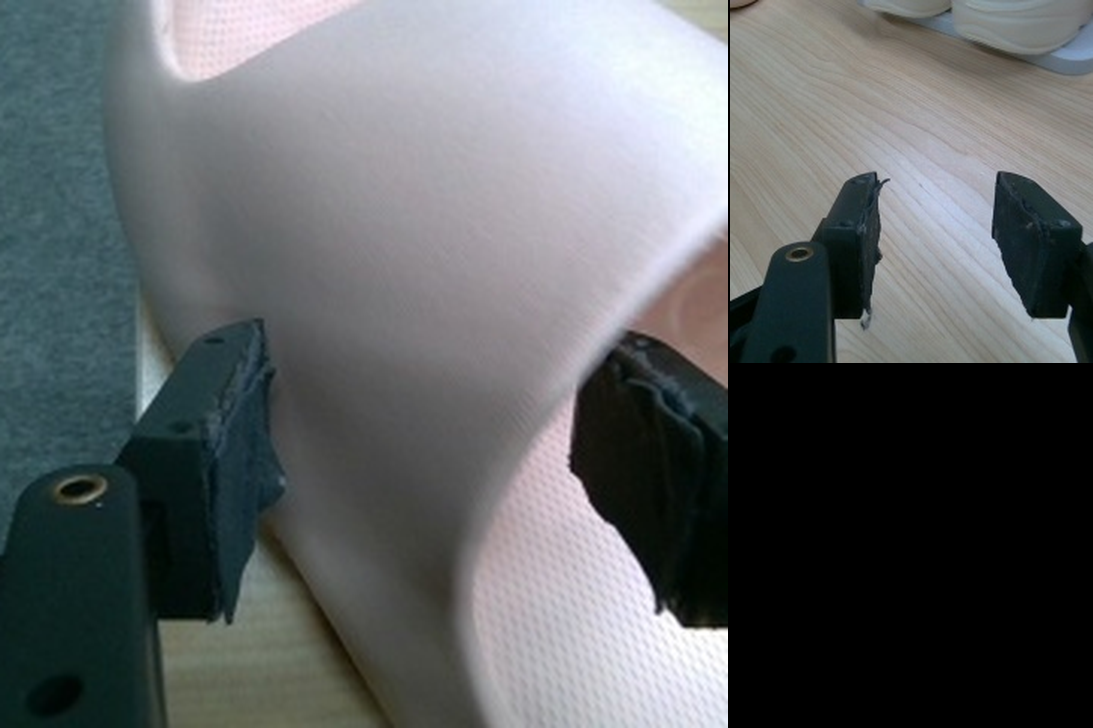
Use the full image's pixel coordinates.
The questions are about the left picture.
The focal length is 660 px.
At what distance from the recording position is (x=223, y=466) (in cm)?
7.6

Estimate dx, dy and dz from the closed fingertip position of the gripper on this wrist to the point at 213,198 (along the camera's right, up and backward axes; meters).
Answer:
(-0.037, 0.033, -0.011)

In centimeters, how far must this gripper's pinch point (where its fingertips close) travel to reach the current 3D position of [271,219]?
3.7

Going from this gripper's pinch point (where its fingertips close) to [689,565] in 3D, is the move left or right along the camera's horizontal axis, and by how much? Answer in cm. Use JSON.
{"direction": "right", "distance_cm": 2.9}

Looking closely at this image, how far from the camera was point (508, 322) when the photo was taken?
88 mm

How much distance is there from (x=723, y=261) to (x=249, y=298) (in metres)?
0.088

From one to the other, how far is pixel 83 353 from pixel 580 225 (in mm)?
779

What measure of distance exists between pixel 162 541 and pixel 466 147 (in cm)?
6.9

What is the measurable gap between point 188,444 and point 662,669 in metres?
0.110

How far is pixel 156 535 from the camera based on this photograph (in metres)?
0.072

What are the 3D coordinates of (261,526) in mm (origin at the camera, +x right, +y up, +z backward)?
(-20, -32, -128)

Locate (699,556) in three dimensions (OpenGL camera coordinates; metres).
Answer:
(0.038, -0.022, -0.075)

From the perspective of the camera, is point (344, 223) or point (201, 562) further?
point (344, 223)

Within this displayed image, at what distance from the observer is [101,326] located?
31.29 inches

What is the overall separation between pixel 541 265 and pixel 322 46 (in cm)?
5.9

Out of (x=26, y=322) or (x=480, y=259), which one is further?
(x=26, y=322)

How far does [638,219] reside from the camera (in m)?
0.084

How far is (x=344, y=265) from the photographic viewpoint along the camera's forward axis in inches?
4.09

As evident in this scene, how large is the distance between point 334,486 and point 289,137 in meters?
0.059

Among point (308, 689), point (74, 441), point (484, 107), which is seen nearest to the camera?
point (484, 107)

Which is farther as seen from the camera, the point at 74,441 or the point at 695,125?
the point at 74,441

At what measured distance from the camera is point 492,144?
9.7 centimetres

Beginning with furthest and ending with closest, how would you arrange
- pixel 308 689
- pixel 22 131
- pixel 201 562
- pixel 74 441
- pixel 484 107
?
pixel 22 131
pixel 74 441
pixel 308 689
pixel 484 107
pixel 201 562

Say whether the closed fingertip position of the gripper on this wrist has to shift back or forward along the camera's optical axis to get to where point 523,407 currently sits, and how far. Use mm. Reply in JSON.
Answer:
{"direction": "back", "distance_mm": 35}

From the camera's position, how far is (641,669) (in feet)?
0.433

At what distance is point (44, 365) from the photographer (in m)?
0.760

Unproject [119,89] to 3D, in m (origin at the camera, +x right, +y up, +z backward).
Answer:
(-0.052, 0.058, -0.139)
